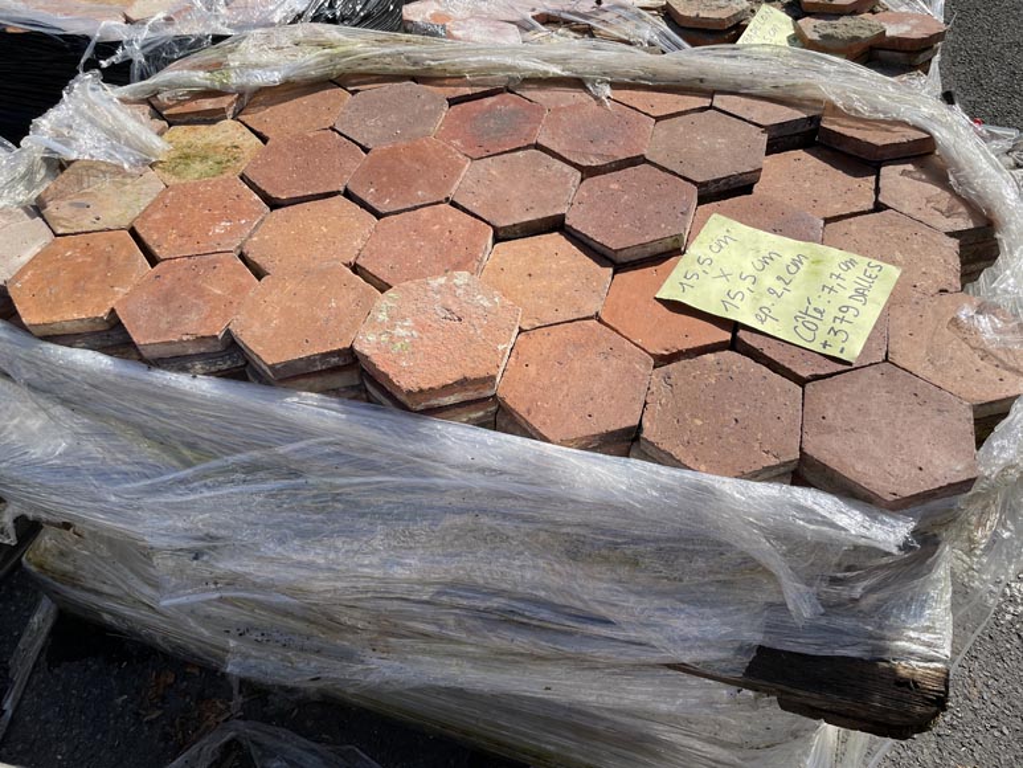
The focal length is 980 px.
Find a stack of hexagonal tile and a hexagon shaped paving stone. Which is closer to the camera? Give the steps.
Stack of hexagonal tile: at (532, 274), depth ≈ 99.6 cm
Hexagon shaped paving stone: at (887, 438), depth ≈ 85.8 cm
Depths: 85.8 < 99.6
Answer: hexagon shaped paving stone
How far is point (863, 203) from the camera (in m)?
1.068
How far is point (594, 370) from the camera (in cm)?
91.5
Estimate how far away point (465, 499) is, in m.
0.911
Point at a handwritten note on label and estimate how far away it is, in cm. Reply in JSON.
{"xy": [782, 288], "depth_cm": 97.1}
